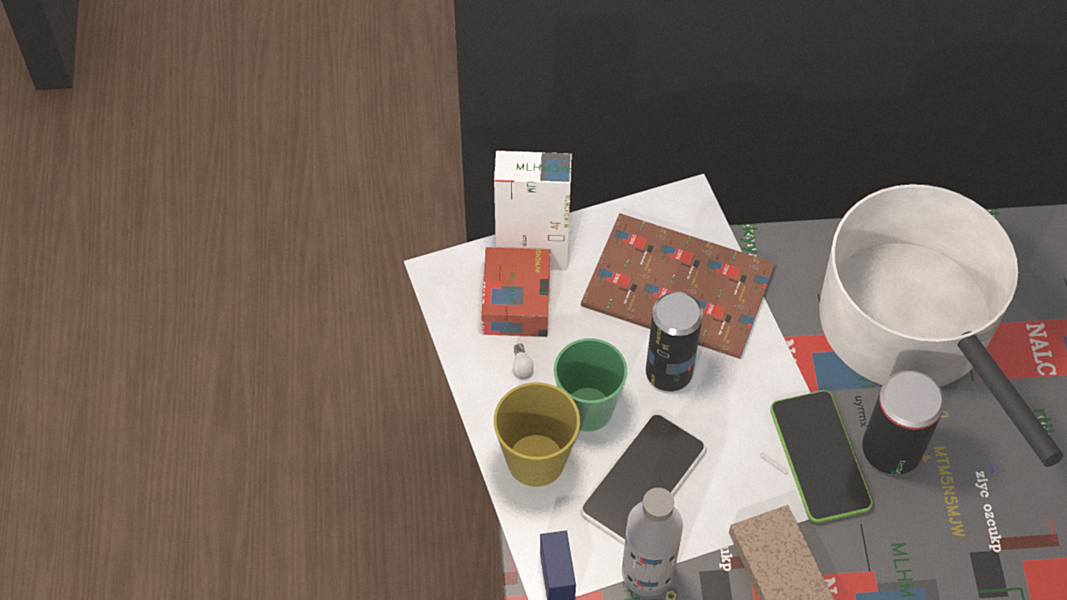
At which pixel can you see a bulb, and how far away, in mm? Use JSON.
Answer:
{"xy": [522, 361], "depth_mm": 1944}

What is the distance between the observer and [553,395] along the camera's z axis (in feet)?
6.085

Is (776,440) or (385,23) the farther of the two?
(385,23)

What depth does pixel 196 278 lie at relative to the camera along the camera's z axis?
309.8cm

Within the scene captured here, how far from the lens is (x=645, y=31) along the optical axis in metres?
2.277

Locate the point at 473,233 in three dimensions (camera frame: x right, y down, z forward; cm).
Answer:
(-9.1, -10.0, 265.6)

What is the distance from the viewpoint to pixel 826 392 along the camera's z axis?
6.373ft

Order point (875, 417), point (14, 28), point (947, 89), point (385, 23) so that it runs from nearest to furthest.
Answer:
1. point (875, 417)
2. point (947, 89)
3. point (14, 28)
4. point (385, 23)

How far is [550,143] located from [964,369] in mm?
754

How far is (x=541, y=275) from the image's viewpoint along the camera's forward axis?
6.473 feet

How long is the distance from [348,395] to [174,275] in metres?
0.397

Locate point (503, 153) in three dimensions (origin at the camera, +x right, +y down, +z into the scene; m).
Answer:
(-0.033, -0.157, 1.898)

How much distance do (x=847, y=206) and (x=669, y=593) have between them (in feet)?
3.307

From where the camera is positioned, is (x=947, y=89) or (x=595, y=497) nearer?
(x=595, y=497)

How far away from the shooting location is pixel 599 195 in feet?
8.508

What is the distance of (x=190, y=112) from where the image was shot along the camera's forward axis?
3283 millimetres

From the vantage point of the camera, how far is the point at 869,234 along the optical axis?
2020mm

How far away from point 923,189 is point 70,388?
5.295ft
